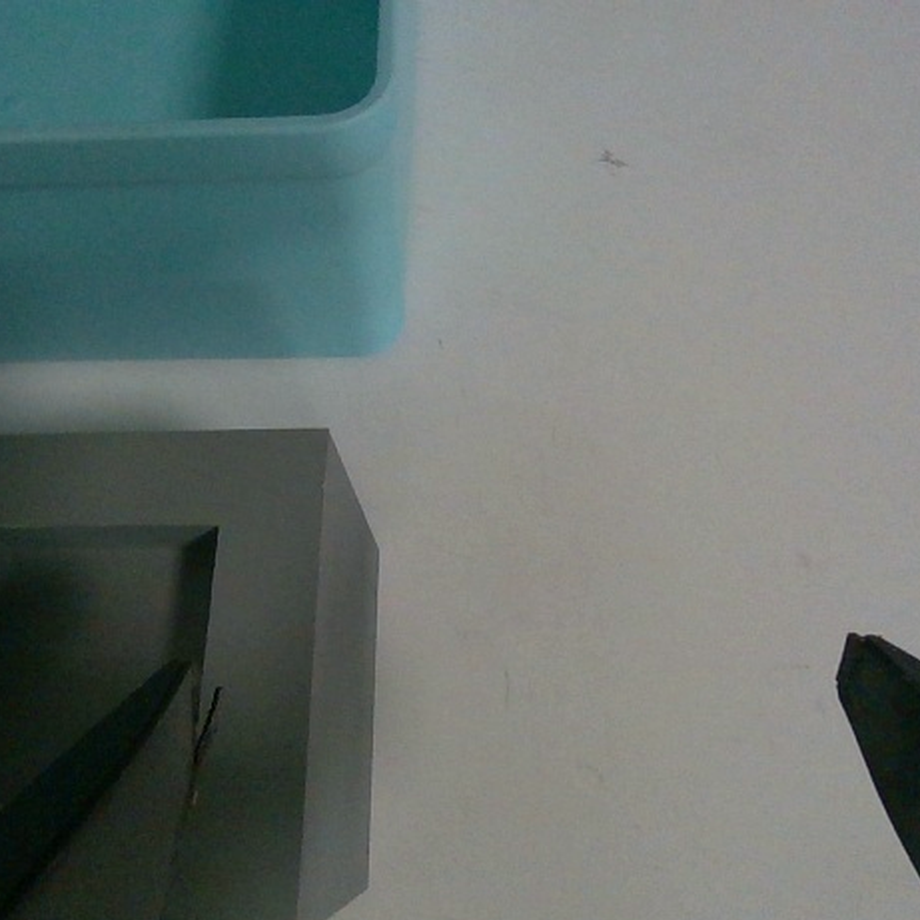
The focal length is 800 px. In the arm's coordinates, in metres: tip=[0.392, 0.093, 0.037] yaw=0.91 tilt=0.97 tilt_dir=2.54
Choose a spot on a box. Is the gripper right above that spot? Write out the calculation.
Box: at (74, 178)
Where the gripper would land: (486, 771)
Gap right in the picture ≈ -0.085 m
Gap up in the picture ≈ 0.108 m
Picture right, in the arm's axes = (cos(yaw), sin(yaw)) = (cos(0.91), sin(0.91)) = (0.614, 0.790)
Picture up, in the arm's axes = (-sin(yaw), cos(yaw)) = (-0.790, 0.614)
Move = gap right · picture right + gap up · picture up = -0.085 · (0.614, 0.790) + 0.108 · (-0.790, 0.614) = (-0.138, -0.001) m
Goal = tip + move = (0.392, 0.093) + (-0.138, -0.001) = (0.254, 0.092) m
Length of the move = √((-0.138)² + (-0.001)²) = 0.138 m
Lined up (within 0.02 m)? 0.138 ≥ 0.02, so no
